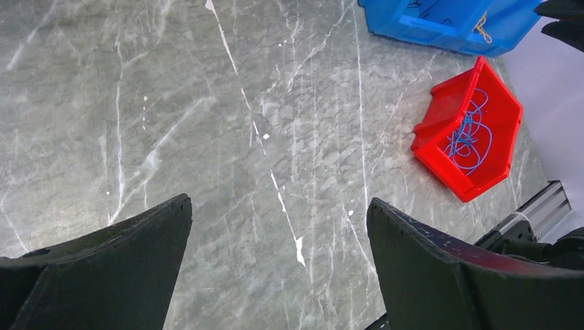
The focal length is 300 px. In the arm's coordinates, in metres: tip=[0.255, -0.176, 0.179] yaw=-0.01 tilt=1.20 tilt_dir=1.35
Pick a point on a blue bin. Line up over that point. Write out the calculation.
Blue bin: at (424, 22)
Going straight down, the gripper lands at: (206, 222)
Error right in the image ~ 0.272 m
Error up in the image ~ 0.293 m
Image right, in the arm's axes = (cos(yaw), sin(yaw)) = (cos(-0.01), sin(-0.01)) = (1.000, -0.010)
Image up, in the arm's axes = (-sin(yaw), cos(yaw)) = (0.010, 1.000)
Move = error right * image right + error up * image up = 0.272 * (1.000, -0.010) + 0.293 * (0.010, 1.000) = (0.275, 0.290) m
New position = tip + move = (0.255, -0.176) + (0.275, 0.290) = (0.530, 0.114) m
Length of the move = sqrt(0.275**2 + 0.290**2) = 0.400 m
Lined up before the move (within 0.02 m)? 0.400 >= 0.02, so no
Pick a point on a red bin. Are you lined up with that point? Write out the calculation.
Red bin: at (455, 94)
Going straight down, the gripper lands at: (206, 222)
Error right in the image ~ 0.332 m
Error up in the image ~ 0.195 m
Image right, in the arm's axes = (cos(yaw), sin(yaw)) = (cos(-0.01), sin(-0.01)) = (1.000, -0.010)
Image up, in the arm's axes = (-sin(yaw), cos(yaw)) = (0.010, 1.000)
Move = error right * image right + error up * image up = 0.332 * (1.000, -0.010) + 0.195 * (0.010, 1.000) = (0.334, 0.192) m
New position = tip + move = (0.255, -0.176) + (0.334, 0.192) = (0.589, 0.016) m
Length of the move = sqrt(0.334**2 + 0.192**2) = 0.385 m
Lined up (within 0.02 m)? 0.385 >= 0.02, so no
